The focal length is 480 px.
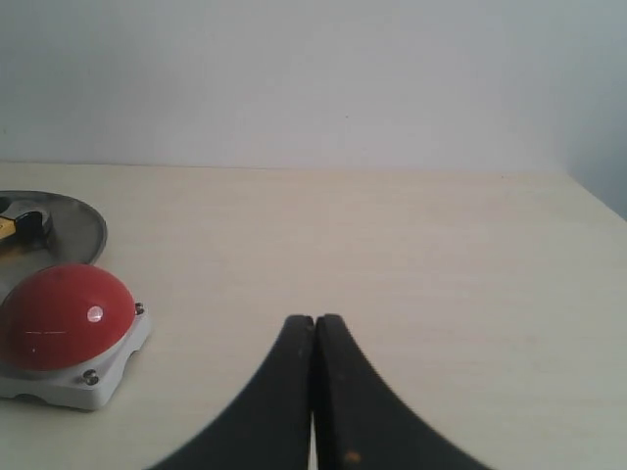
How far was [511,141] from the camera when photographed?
656 millimetres

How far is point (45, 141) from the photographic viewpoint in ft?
2.087

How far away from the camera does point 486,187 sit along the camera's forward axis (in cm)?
63.7

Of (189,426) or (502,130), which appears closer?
(189,426)

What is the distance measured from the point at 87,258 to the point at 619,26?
2.124 feet

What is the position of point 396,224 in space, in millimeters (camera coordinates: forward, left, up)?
(547, -96, -8)

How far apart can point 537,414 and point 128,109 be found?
1.806 feet

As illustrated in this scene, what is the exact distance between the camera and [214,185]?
2.024ft

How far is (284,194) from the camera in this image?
1.977 feet

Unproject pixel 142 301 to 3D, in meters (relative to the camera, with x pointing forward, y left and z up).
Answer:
(0.418, 0.146, -0.072)

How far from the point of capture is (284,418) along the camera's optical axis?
7.3 centimetres

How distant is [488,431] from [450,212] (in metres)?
0.299

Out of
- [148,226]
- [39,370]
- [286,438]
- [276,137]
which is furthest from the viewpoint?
[276,137]

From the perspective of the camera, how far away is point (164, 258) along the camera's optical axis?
47.4cm

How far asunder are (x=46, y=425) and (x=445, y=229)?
16.20 inches

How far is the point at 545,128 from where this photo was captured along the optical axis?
2.123 ft

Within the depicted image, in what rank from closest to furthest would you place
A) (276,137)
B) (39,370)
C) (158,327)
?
(39,370) → (158,327) → (276,137)

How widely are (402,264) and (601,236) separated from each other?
237mm

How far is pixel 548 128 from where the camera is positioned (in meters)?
0.647

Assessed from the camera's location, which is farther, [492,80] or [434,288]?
[492,80]

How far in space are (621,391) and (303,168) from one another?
44.1 cm

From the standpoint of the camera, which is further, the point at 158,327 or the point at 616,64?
the point at 616,64

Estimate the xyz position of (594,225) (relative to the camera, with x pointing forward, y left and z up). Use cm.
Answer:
(55.6, -32.2, -0.9)
